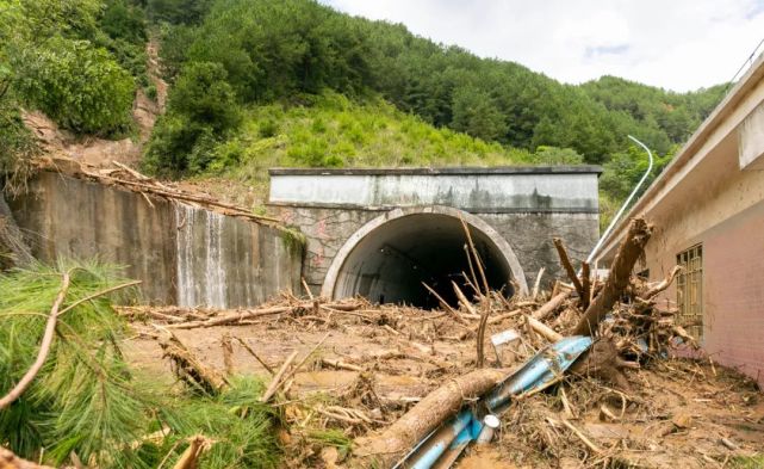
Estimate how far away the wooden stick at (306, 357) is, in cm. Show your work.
Endpoints: (329, 332), (287, 377)
True size ≈ 30.9 cm
Apparent size = √((329 − 287)² + (377 − 332)²) = 62 px
Focal length ≈ 660 px
Distance = focal length × true size ÷ apparent size = 660 × 30.9 ÷ 62 = 328.9 cm
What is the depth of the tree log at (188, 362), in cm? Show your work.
Endpoints: (157, 339), (219, 393)
True size ≈ 39.3 cm
Apparent size = √((219 − 157)² + (393 − 339)²) = 82 px
Distance = focal length × true size ÷ apparent size = 660 × 39.3 ÷ 82 = 316.3 cm
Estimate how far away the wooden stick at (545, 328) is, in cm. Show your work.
Endpoints: (526, 317), (561, 339)
True size ≈ 38.5 cm
Apparent size = √((561 − 526)² + (339 − 317)²) = 41 px
Distance = focal length × true size ÷ apparent size = 660 × 38.5 ÷ 41 = 619.8 cm
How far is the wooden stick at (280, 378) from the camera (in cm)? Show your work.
Endpoints: (294, 350), (264, 402)
True size ≈ 28.1 cm
Apparent size = √((294 − 264)² + (402 − 350)²) = 60 px
Distance = focal length × true size ÷ apparent size = 660 × 28.1 ÷ 60 = 309.1 cm
